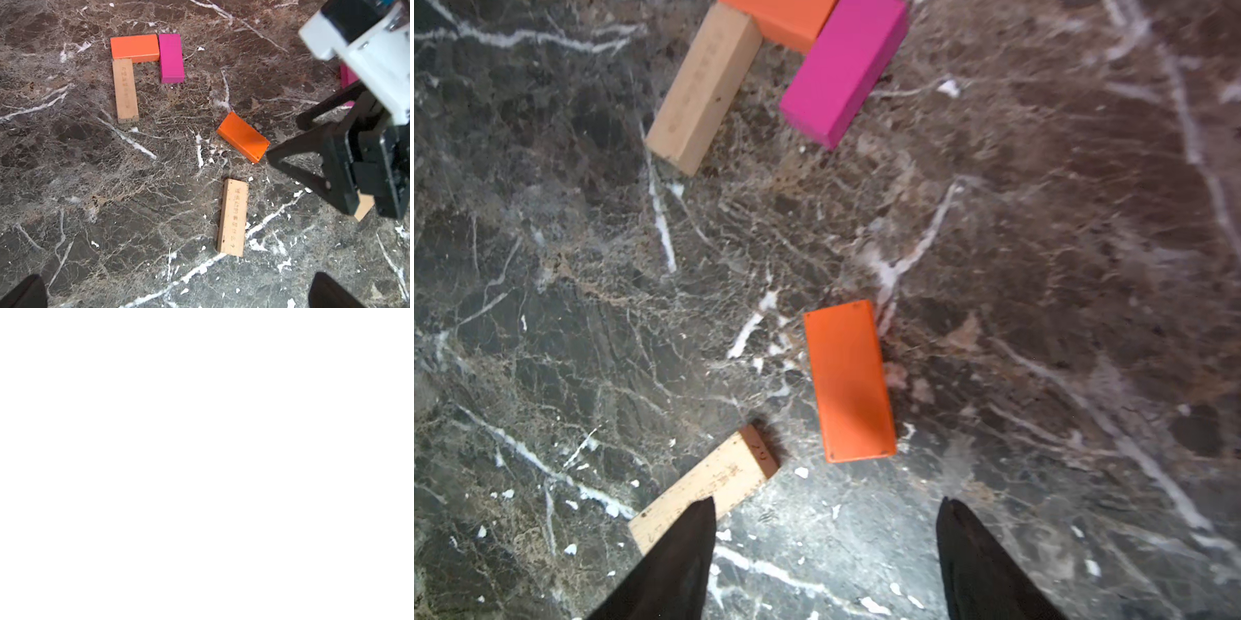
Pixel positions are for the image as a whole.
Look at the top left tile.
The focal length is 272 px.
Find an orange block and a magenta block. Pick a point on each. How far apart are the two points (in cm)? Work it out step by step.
Orange block: pixel (134, 47), depth ≈ 34.3 cm
Magenta block: pixel (170, 58), depth ≈ 34.6 cm
Offset across the image ≈ 4.7 cm
Depth offset = 34.6 - 34.3 = 0.3 cm
Total distance = √(offset across the image² + depth offset²) = √(4.7² + 0.3²) = 4.7 cm
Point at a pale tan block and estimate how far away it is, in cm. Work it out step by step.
Position in the image: (125, 89)
Opposite edges: (121, 58), (128, 120)
Apparent size = √((128 - 121)² + (120 - 58)²) = 62 px
Real size ≈ 7.5 cm
Depth = focal length · real size / apparent size = 272 · 7.5 / 62 = 32.9 cm
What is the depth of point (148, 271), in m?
0.28
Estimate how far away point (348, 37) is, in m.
0.18
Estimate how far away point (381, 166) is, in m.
0.17
